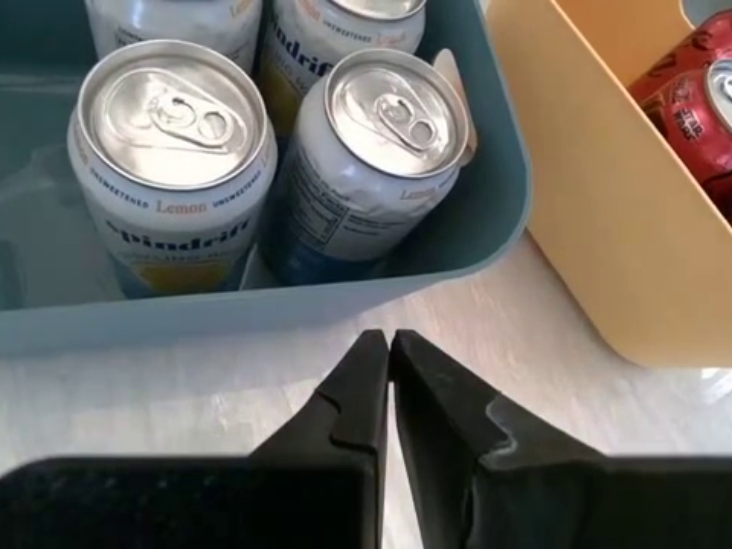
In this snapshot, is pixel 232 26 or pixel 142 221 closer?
pixel 142 221

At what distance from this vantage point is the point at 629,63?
388 mm

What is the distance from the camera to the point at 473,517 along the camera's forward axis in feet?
0.215

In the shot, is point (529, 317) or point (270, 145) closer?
point (270, 145)

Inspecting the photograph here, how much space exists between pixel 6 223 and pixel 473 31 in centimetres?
23.8

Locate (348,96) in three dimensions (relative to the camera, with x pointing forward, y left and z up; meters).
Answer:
(0.167, 0.006, 0.060)

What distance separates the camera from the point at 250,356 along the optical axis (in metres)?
0.256

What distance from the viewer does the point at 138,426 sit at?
0.228 meters

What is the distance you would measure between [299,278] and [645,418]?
0.244 meters

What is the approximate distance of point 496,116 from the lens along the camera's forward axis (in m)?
0.204

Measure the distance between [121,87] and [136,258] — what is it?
0.052 metres

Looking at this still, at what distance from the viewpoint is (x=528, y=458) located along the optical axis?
0.059 meters

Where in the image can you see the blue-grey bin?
(244,311)

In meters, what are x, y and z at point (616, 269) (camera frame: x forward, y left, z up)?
(0.286, -0.143, 0.003)

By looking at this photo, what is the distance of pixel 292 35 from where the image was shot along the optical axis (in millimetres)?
196

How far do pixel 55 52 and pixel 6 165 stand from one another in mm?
63

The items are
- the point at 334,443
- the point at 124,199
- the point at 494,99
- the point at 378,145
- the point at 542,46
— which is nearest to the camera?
the point at 334,443

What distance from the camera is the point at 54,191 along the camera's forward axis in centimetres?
24.7
